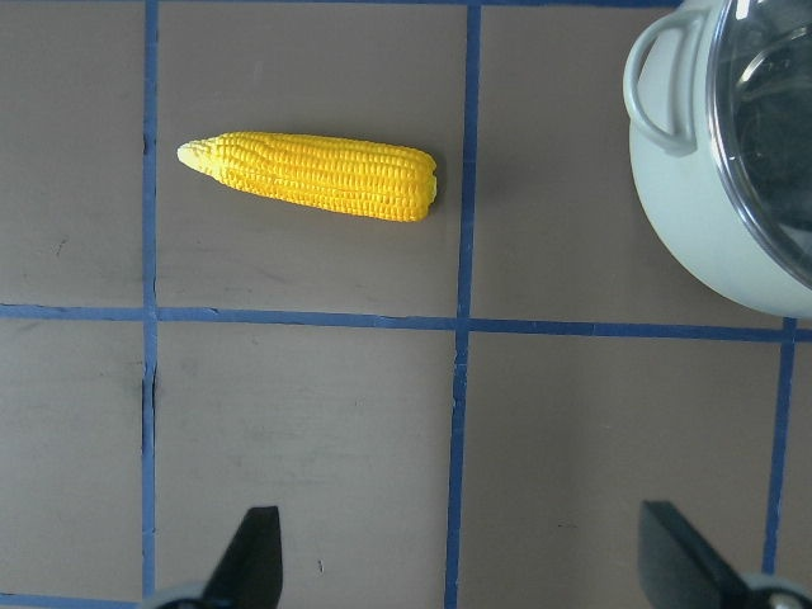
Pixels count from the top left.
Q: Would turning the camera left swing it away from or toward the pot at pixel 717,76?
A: away from
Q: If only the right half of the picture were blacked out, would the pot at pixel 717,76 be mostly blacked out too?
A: yes
